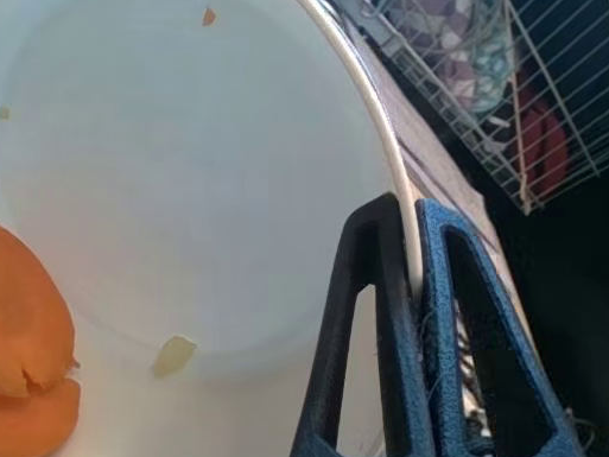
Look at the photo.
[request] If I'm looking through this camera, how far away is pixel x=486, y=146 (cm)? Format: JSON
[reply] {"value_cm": 95.6}
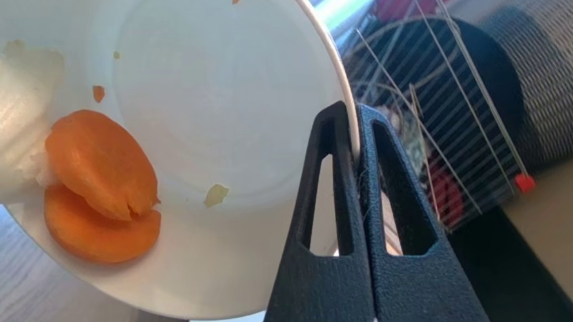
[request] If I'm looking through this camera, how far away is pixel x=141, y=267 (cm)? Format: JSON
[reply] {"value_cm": 17.9}
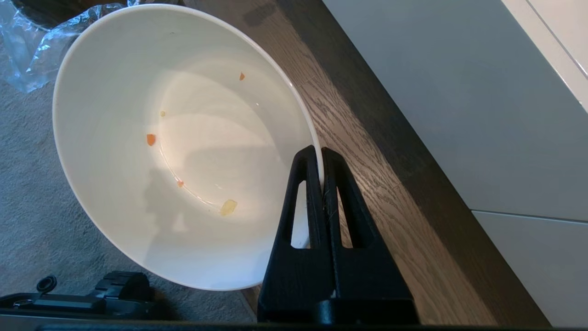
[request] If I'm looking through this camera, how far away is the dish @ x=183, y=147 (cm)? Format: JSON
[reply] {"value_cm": 17.7}
